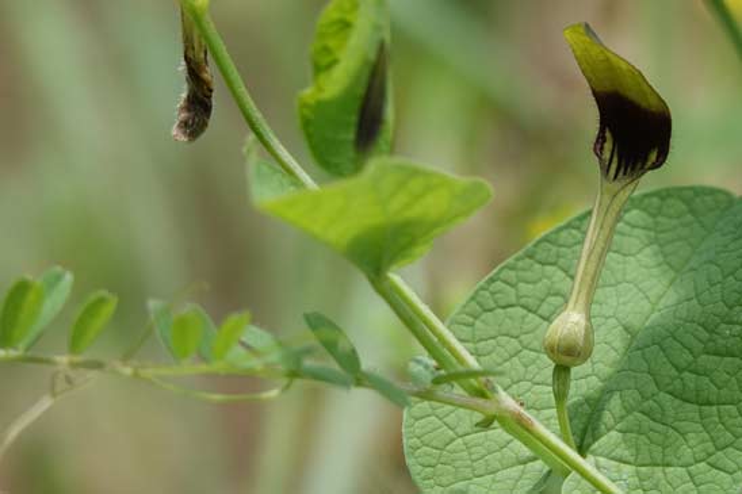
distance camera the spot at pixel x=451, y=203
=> 22.5 cm.
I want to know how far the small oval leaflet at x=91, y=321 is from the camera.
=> 25.7 cm.
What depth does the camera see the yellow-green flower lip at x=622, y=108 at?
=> 25.4 cm.
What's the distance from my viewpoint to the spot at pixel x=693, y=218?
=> 28.4 cm.
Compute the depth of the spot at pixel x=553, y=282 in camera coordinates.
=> 28.0 cm.
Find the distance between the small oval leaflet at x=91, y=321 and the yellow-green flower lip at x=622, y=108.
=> 6.8 cm.
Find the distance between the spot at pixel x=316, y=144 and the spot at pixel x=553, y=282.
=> 6.0 cm.
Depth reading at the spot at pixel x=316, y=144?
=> 23.1 cm.
